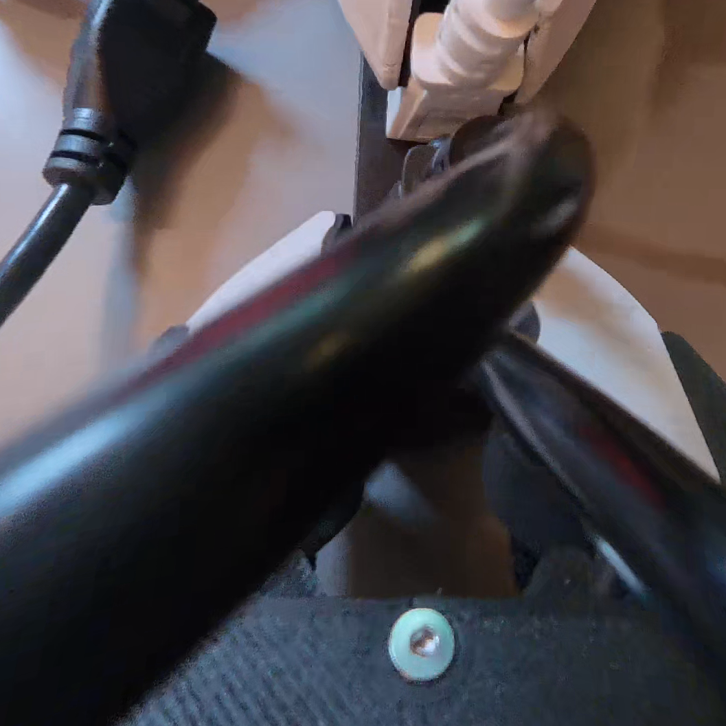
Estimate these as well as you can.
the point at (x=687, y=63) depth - 6.5 in
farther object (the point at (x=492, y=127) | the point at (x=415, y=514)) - The point at (x=415, y=514)
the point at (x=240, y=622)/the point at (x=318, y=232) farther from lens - The point at (x=318, y=232)
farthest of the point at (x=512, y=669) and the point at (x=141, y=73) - The point at (x=141, y=73)
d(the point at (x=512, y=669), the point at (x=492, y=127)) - 3.9 in
